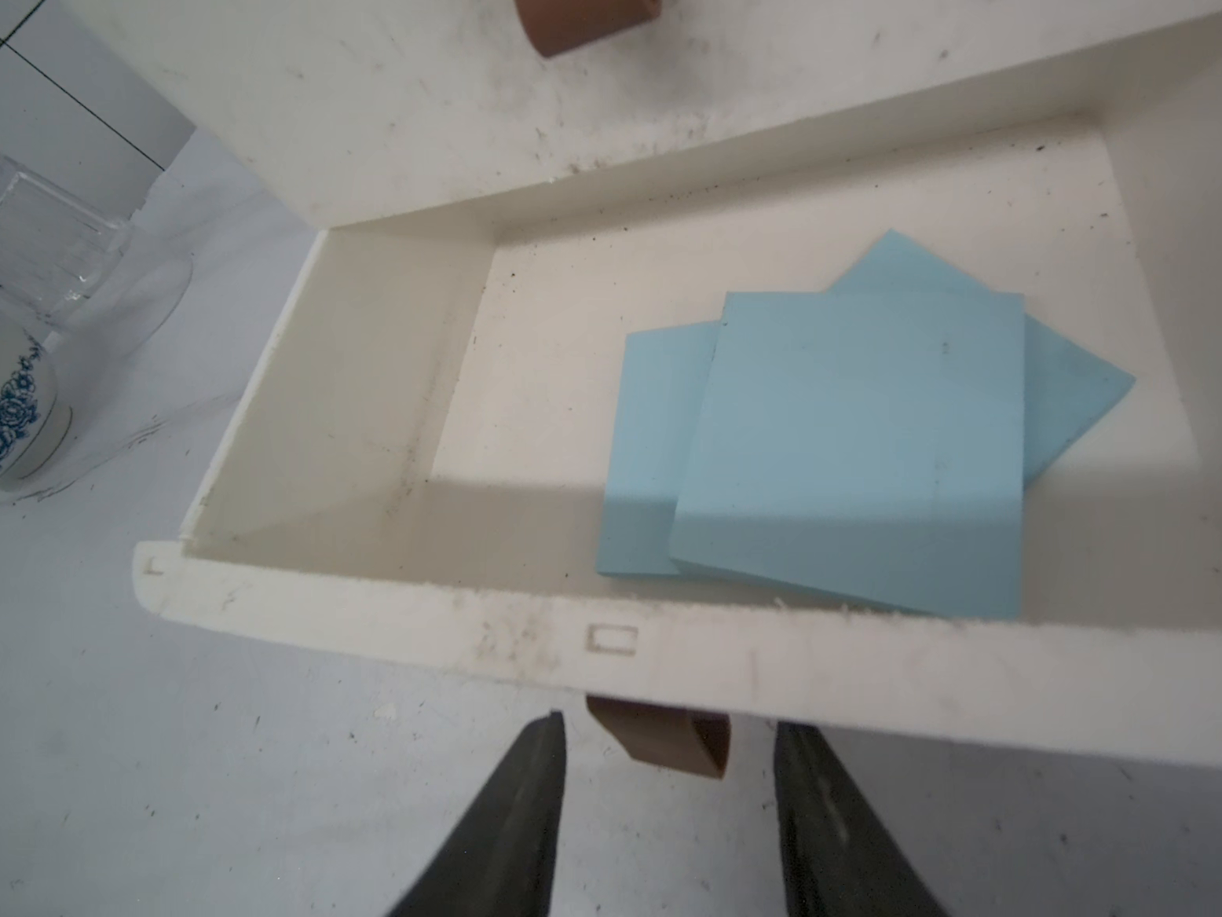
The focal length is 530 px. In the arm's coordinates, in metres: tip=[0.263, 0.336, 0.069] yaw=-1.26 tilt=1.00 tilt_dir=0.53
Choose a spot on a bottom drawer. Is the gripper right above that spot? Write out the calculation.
Bottom drawer: at (505, 635)
Where the gripper would land: (734, 750)
Offset right in the picture ~ -0.022 m
Offset up in the picture ~ 0.016 m
Picture right, in the arm's axes = (cos(yaw), sin(yaw)) = (cos(-1.26), sin(-1.26)) = (0.306, -0.952)
Picture up, in the arm's axes = (-sin(yaw), cos(yaw)) = (0.952, 0.306)
Move = offset right * picture right + offset up * picture up = -0.022 * (0.306, -0.952) + 0.016 * (0.952, 0.306) = (0.009, 0.026) m
Goal = tip + move = (0.263, 0.336) + (0.009, 0.026) = (0.272, 0.362) m
Length of the move = sqrt(0.009**2 + 0.026**2) = 0.028 m
Lined up (within 0.02 m)? 0.028 >= 0.02, so no
